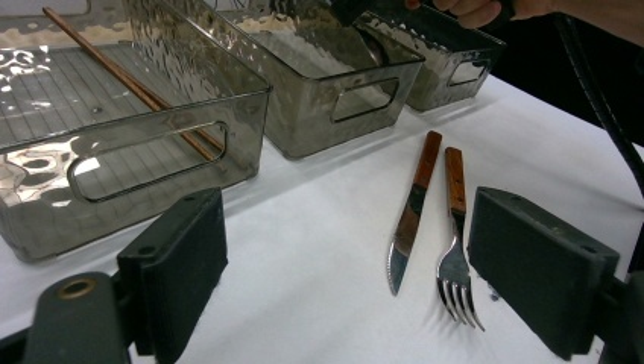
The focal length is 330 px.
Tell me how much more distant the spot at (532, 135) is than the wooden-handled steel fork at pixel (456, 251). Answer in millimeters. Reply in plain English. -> 180 millimetres, approximately.
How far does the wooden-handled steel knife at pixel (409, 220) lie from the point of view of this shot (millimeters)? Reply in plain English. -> 253 millimetres.
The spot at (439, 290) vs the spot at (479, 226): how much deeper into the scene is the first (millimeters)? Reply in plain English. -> It's 122 millimetres deeper.
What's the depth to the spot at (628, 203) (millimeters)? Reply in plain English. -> 354 millimetres from the camera.
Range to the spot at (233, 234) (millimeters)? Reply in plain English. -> It's 214 millimetres away.
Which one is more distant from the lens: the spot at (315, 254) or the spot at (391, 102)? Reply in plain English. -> The farther one is the spot at (391, 102).
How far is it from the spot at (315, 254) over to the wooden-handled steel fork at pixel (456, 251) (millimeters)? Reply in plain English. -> I'd say 107 millimetres.
